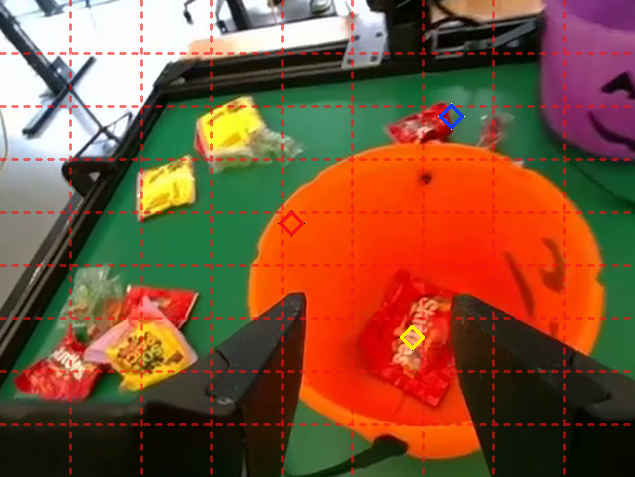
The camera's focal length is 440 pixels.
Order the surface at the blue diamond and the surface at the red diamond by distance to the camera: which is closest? surface at the red diamond
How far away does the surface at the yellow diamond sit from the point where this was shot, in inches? 13
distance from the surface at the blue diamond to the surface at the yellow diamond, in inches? 11
